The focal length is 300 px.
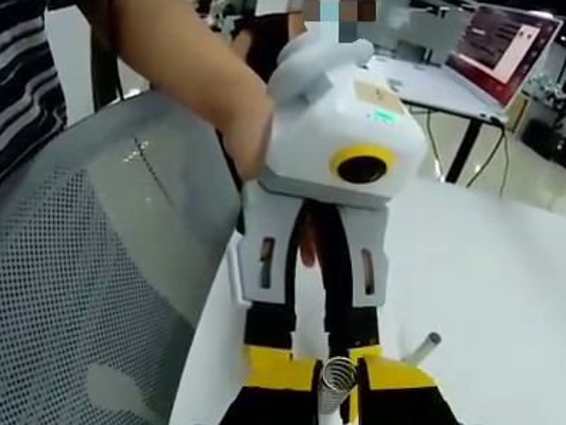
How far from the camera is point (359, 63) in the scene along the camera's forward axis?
0.129 meters

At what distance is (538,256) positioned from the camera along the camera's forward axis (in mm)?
373

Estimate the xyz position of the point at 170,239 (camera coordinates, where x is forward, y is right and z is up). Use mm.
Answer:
(288, -113, -26)

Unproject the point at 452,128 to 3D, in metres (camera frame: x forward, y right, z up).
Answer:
(3.070, 1.950, 1.031)

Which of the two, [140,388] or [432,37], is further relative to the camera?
[432,37]

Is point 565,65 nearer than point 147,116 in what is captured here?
No

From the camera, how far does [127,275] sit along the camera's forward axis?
0.232 meters

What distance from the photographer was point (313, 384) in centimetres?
8.7

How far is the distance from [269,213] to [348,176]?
0.046 meters

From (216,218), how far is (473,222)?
1.302ft

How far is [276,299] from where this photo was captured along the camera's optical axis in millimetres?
146

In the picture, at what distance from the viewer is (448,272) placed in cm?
33.3

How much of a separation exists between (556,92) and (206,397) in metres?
5.506

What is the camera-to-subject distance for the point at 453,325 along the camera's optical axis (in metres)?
0.269

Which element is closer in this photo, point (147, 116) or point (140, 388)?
point (140, 388)

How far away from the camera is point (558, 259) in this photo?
1.209ft

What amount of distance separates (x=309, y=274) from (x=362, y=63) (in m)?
0.232
